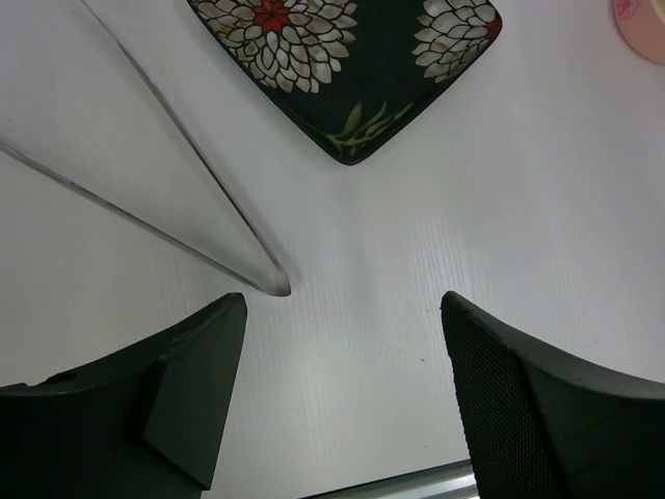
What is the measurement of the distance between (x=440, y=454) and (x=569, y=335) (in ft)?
0.509

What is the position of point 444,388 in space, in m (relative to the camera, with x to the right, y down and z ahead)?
(0.089, 0.116, 0.340)

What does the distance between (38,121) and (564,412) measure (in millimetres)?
382

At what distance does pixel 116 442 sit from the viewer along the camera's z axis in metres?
0.067

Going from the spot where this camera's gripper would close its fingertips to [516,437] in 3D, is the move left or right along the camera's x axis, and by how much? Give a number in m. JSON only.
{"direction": "right", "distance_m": 0.037}

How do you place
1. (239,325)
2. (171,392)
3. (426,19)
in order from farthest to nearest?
(426,19), (239,325), (171,392)

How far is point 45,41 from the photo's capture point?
312 mm

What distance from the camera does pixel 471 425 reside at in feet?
0.383

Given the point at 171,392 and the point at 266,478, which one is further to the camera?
the point at 266,478

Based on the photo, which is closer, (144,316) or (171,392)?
(171,392)

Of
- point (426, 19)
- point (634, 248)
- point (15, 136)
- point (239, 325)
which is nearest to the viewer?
point (239, 325)

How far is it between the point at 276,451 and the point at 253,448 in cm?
1.9

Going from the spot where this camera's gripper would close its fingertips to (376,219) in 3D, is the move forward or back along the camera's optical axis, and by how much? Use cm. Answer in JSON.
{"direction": "forward", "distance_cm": 19.0}

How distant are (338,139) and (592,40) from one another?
0.266m

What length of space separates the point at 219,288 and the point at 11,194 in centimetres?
17.0

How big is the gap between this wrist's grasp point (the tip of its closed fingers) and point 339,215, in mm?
192

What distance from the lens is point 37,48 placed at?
1.019 feet

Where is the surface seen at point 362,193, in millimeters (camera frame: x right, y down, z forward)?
(20, -47, 339)

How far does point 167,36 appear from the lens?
0.324 m

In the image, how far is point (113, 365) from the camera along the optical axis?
83 mm

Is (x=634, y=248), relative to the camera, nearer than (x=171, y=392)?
No

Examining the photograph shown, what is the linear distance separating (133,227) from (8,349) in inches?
4.98

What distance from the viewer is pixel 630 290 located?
366 millimetres

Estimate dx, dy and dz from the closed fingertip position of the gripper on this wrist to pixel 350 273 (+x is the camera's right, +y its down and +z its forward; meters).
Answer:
(0.010, 0.000, 0.185)

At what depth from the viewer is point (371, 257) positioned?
33.7 centimetres

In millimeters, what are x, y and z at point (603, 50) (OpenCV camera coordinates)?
(247, -186, 374)

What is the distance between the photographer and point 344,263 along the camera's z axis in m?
0.334
